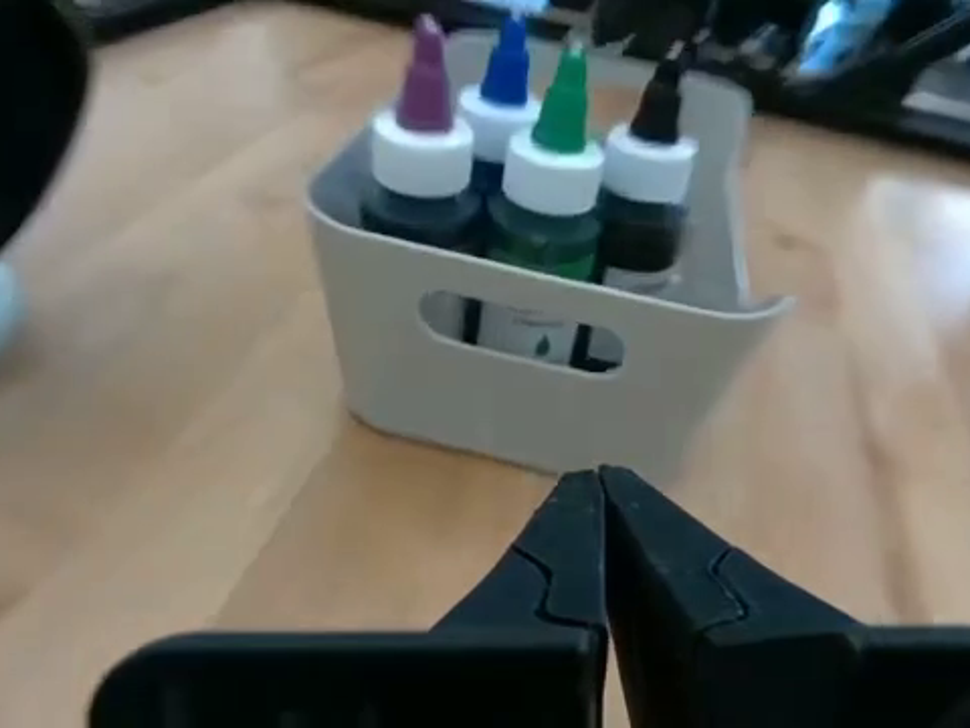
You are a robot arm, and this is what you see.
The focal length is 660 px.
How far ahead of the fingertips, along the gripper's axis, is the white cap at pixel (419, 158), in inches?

It's 3.3 in.

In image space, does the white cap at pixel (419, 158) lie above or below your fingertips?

In the picture, the white cap at pixel (419, 158) is above the fingertips.

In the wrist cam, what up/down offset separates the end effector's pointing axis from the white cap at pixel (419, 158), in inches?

About 1.9 in up.

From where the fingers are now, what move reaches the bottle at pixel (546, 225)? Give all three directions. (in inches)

The move is 0.2 in to the left, 1.2 in up and 3.4 in forward.

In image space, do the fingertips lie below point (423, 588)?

No.

